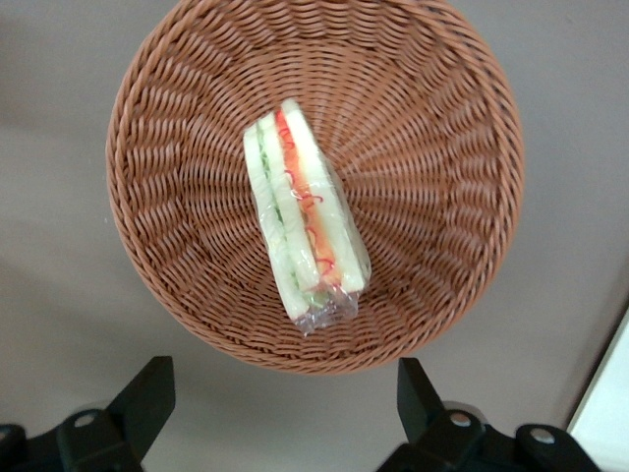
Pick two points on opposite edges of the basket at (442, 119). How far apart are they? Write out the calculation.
Real size ≈ 29.0 cm
Edge pixels: (108, 187), (522, 187)
Size in the image = 522 − 108 = 414 px
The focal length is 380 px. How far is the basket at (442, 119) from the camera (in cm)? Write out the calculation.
Distance = focal length × real size / size in the image = 380 × 29.0 / 414 = 26.6 cm
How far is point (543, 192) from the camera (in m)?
0.309
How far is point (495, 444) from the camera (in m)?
0.100
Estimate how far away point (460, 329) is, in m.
0.351
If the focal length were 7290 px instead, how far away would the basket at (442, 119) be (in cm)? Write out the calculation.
Distance = focal length × real size / size in the image = 7290 × 29.0 / 414 = 510.7 cm
